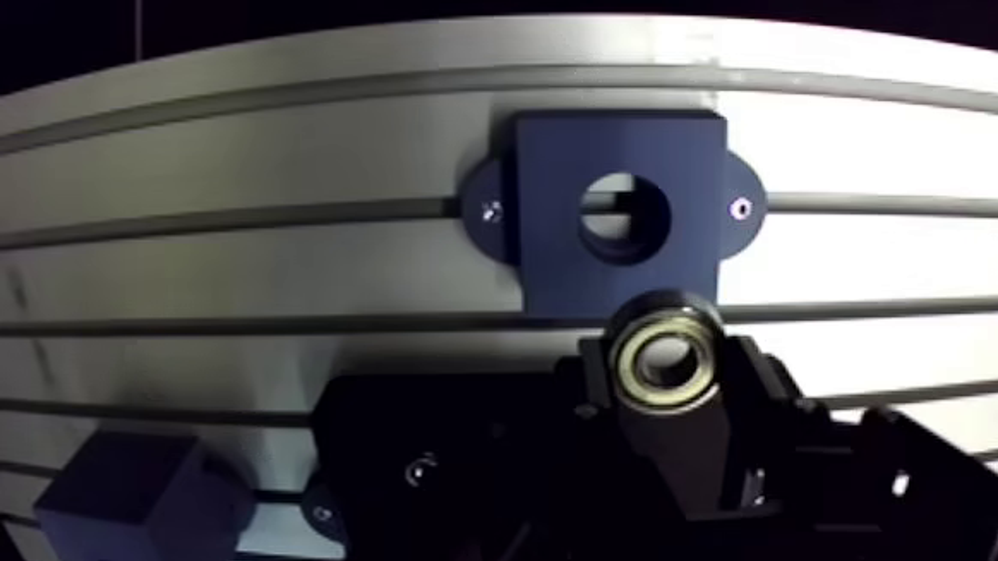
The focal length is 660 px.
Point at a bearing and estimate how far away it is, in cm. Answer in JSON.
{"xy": [669, 354], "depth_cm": 18.0}
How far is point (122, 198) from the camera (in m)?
0.248
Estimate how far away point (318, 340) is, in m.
0.279
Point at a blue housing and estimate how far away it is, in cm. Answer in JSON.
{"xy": [618, 139], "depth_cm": 22.4}
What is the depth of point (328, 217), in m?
0.263
